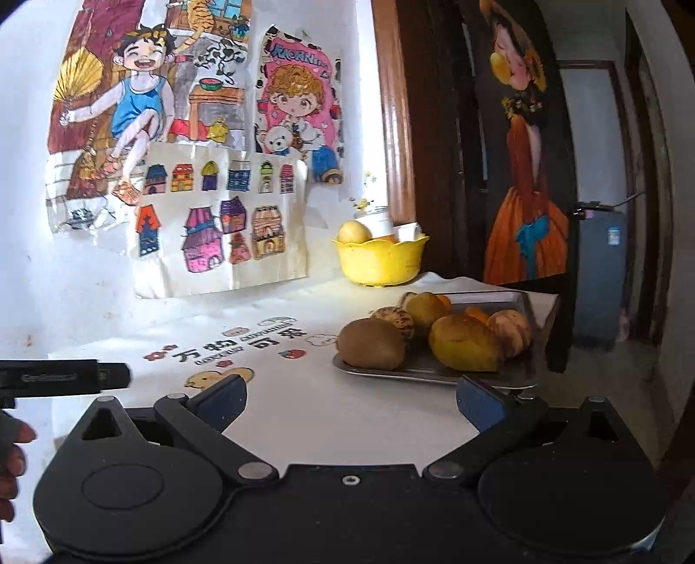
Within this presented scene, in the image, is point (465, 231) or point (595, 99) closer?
point (465, 231)

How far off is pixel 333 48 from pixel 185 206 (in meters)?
0.571

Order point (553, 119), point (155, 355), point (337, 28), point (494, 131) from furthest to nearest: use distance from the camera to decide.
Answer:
point (553, 119), point (494, 131), point (337, 28), point (155, 355)

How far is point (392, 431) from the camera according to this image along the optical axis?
0.701 ft

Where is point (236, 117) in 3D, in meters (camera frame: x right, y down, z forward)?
(-0.213, -0.339, 0.513)

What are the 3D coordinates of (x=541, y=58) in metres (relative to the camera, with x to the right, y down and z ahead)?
(0.866, -1.096, 0.978)

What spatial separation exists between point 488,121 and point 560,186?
1.621ft

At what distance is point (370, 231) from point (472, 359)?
1.413 ft

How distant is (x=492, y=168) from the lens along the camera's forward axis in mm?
923

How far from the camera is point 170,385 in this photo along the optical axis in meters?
0.281

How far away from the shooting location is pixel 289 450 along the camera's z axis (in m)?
0.197

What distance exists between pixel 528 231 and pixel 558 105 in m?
0.695

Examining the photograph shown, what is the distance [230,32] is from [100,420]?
2.302ft

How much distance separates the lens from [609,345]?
151.4 centimetres

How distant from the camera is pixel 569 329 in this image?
1.338 meters

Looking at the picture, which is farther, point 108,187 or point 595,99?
point 595,99

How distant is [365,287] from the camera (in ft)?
2.205

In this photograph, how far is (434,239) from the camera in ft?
2.754

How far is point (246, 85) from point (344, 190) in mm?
346

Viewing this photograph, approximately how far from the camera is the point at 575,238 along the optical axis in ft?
4.012

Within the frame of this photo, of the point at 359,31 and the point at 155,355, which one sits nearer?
the point at 155,355

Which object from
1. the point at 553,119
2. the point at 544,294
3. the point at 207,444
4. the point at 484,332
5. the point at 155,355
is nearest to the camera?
the point at 207,444

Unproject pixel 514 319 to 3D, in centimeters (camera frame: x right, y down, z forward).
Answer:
(15.8, 2.0, 28.5)
